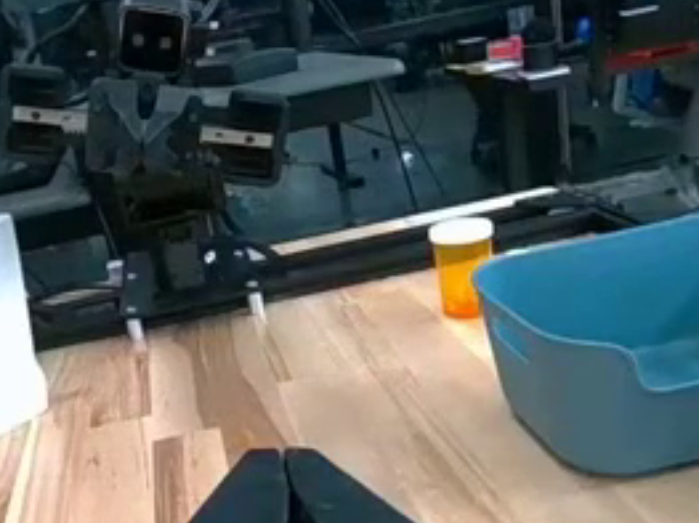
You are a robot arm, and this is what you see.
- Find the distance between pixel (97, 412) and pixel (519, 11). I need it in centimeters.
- 265.9 centimeters.
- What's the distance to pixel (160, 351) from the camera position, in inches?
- 26.8 inches.
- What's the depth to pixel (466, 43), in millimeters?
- 3118 millimeters.
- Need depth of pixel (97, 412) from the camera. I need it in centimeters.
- 58.3 centimeters.
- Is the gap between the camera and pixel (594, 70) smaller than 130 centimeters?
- No.
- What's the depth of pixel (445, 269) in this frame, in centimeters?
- 66.2 centimeters.
